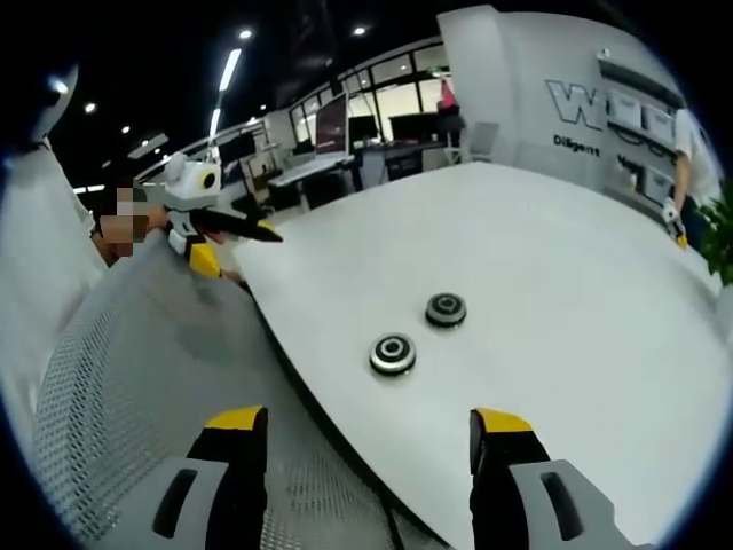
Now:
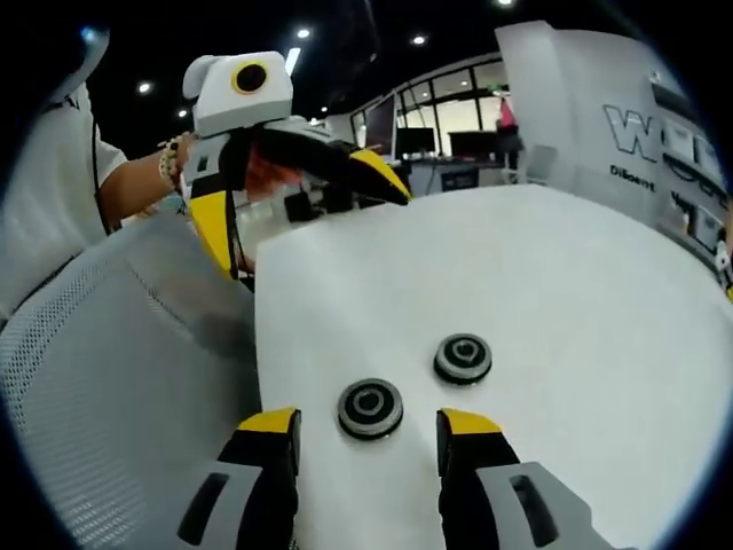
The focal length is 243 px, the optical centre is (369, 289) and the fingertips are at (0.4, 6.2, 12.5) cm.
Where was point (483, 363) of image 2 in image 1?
[461, 310]
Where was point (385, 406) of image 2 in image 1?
[404, 349]
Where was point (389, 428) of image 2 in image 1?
[409, 364]
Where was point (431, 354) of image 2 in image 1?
[422, 310]
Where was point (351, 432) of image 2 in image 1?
[381, 371]
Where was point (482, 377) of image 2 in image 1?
[462, 320]
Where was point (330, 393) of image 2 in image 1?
[358, 349]
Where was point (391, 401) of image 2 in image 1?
[407, 346]
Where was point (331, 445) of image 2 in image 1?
[368, 386]
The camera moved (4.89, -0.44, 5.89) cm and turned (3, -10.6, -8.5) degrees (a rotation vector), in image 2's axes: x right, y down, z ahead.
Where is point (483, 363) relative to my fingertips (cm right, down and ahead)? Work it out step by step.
In image 1: (461, 310)
Lens distortion: too large to triangulate
Depth by eye ≈ 15.2 cm
Right of the camera ≈ 8.1 cm
Down from the camera ≈ 5.2 cm
From the fingertips = (right, down, depth) - fingertips = (8.1, 5.2, 15.2) - (0.4, 6.2, 12.5) = (7.7, -1.0, 2.7) cm
If I closed now, would that point be between the fingertips? no
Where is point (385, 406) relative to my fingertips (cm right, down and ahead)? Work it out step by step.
In image 1: (404, 349)
Lens distortion: small
Without the rotation = (404, 349) rotated by (-3, 10.6, 8.5) degrees = (441, 374)
Shift in x = 441 - 385 = 56 px
Pixels from centre = 441 - 369 = 72 px
Depth = (focal length · move right - pixels from centre · move ahead) / shift = (243 · 4.89 - 72 · 5.89) / 56 = (1188.27 - 424.08) / 56 = 764.19 / 56 = 13.6 cm
Right of the camera ≈ 1.0 cm
Down from the camera ≈ 7.1 cm
From the fingertips = (right, down, depth) - fingertips = (1.0, 7.1, 13.6) - (0.4, 6.2, 12.5) = (0.6, 0.9, 1.1) cm
If I closed now, would that point be between the fingertips? maybe
